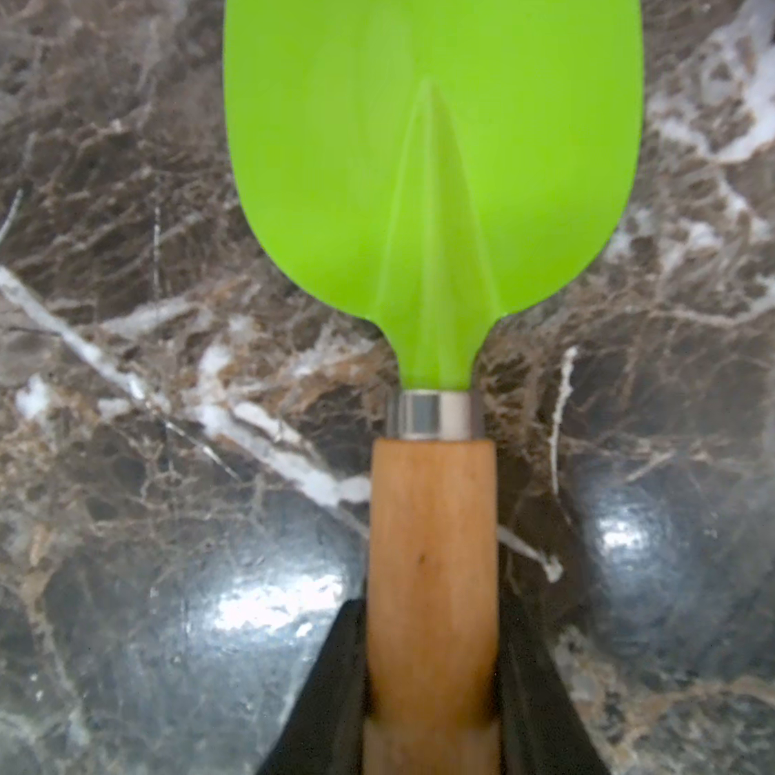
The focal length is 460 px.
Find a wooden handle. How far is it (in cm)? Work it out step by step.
Location: (432, 583)
Endpoints: (367, 607), (497, 607)
Size in pixels = 497 − 367 = 130 px
True size ≈ 2.1 cm
Distance from the camera = focal length × true size / size in pixels = 460 × 2.1 / 130 = 7.4 cm
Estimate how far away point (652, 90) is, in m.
0.086
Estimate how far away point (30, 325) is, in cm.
10.0
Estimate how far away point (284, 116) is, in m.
0.081
